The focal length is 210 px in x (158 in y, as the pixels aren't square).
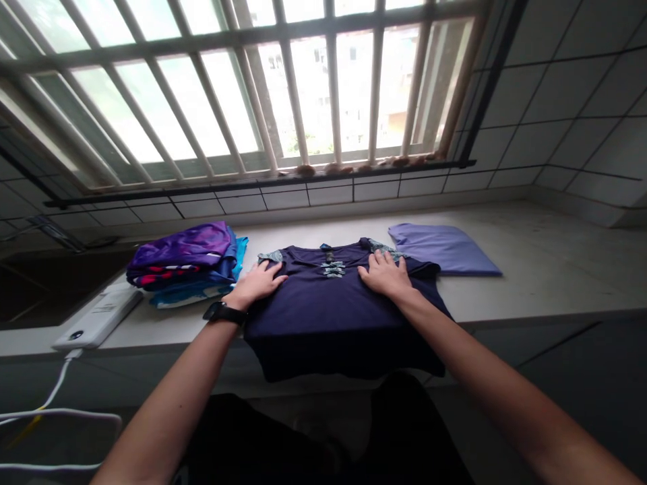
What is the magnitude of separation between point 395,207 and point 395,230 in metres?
0.207

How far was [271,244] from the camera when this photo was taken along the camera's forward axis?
2.007 feet

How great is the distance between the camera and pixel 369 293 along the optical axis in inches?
16.12

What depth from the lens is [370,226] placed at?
0.690m

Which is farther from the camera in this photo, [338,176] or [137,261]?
[338,176]

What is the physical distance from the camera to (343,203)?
0.751 m

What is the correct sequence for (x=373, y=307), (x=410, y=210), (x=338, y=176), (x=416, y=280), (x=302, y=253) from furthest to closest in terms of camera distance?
(x=410, y=210)
(x=338, y=176)
(x=302, y=253)
(x=416, y=280)
(x=373, y=307)

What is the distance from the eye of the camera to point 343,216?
79.1 cm

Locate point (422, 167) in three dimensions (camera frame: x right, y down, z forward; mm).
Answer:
(299, -302, 668)

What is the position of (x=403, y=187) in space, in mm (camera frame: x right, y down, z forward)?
(264, -240, 720)

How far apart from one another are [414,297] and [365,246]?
0.231m

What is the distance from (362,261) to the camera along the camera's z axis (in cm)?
50.6

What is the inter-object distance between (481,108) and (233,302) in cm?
81.3

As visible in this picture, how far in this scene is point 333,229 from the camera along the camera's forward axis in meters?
0.687

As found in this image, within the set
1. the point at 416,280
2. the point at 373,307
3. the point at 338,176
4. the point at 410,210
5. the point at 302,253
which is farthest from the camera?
the point at 410,210

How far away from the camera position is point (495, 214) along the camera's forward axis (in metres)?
0.694

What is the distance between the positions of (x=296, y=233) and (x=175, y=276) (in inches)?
14.74

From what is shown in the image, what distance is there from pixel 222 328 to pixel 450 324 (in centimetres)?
32.6

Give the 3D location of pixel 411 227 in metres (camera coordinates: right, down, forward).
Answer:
(0.249, -0.055, 0.614)

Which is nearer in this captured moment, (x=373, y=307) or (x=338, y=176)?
(x=373, y=307)

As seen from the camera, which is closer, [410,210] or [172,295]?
[172,295]

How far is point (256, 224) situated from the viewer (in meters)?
0.800

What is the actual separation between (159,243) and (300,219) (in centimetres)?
44.6
